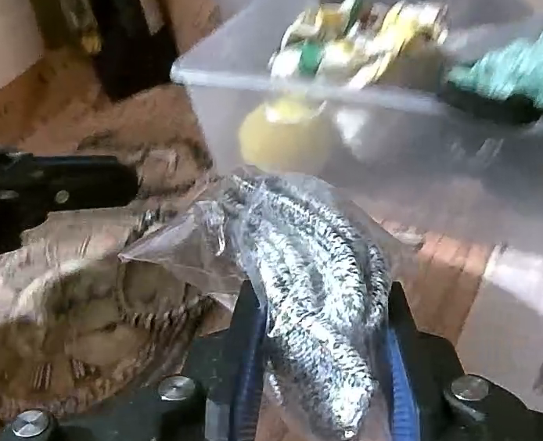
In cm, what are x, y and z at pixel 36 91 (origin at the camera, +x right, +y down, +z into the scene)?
(-20.9, -10.8, 37.7)

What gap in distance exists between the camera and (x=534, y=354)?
0.517ft

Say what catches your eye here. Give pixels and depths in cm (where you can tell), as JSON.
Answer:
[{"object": "clear bin", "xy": [487, 148]}, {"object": "bagged steel-wool scourer", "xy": [319, 288], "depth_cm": 10.6}]

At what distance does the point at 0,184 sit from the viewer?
13.9 centimetres

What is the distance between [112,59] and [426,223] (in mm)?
281

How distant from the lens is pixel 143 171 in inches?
11.36

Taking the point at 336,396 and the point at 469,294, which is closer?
the point at 336,396

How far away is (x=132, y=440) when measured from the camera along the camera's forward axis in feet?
0.224

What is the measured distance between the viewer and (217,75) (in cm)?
20.4

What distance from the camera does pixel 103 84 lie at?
0.384 m

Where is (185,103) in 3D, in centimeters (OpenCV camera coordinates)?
(-6.4, -8.4, 33.9)

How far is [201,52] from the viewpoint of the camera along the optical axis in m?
0.228

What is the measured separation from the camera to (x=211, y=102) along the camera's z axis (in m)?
0.220

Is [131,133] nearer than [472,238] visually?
No

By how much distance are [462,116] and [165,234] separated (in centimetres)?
11.0

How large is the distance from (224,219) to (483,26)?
0.837 ft

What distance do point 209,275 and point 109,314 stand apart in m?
0.090

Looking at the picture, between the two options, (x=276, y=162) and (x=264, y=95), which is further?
(x=276, y=162)
